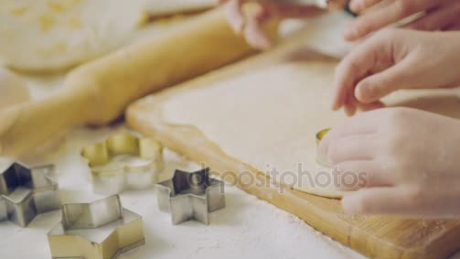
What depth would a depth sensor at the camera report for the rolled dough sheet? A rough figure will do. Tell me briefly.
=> Roughly 66 cm from the viewpoint.
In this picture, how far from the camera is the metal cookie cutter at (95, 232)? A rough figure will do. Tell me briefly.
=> Around 53 cm.
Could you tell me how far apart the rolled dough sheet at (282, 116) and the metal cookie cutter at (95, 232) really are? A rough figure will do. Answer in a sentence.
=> That's roughly 19 cm.
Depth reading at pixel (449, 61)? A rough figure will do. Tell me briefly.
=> Maybe 60 cm.
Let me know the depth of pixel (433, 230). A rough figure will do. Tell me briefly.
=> Roughly 52 cm.
